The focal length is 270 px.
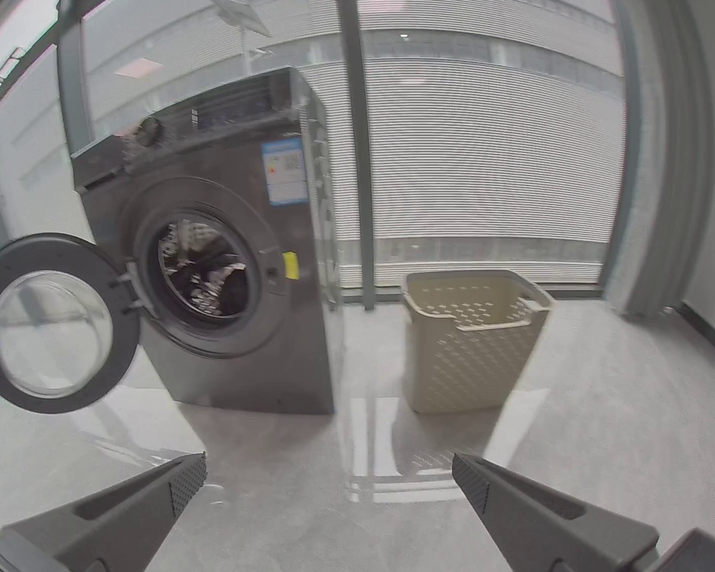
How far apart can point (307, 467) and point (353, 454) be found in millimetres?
124

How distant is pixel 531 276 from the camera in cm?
137.7

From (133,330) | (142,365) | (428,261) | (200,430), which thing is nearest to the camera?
(133,330)

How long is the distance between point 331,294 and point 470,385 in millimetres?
445

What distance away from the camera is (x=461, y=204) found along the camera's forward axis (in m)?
1.202

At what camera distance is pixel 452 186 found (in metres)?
1.166

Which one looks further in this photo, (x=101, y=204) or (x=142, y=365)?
(x=142, y=365)

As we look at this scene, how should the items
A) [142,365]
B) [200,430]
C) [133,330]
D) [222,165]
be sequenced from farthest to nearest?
[142,365], [200,430], [133,330], [222,165]

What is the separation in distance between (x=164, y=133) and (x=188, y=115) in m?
0.059

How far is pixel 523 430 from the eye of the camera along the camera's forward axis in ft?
2.084

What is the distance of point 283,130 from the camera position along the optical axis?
40.5 cm

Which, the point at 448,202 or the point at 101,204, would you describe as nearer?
the point at 101,204

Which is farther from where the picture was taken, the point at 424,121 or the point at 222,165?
the point at 424,121

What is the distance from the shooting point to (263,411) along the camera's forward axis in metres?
0.716

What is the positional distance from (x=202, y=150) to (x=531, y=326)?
2.619 ft

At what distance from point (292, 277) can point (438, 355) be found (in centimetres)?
38.5

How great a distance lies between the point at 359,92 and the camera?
895mm

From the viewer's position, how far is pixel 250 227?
1.588 feet

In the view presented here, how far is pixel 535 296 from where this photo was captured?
674mm

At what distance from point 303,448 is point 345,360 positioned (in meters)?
0.384

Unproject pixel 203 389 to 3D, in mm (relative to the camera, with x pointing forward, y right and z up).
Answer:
(688, -471, -310)

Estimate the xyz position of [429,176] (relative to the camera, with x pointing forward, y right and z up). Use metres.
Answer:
(1.146, 0.324, 0.487)

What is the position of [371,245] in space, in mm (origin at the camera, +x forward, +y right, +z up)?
(1163, 60, 177)
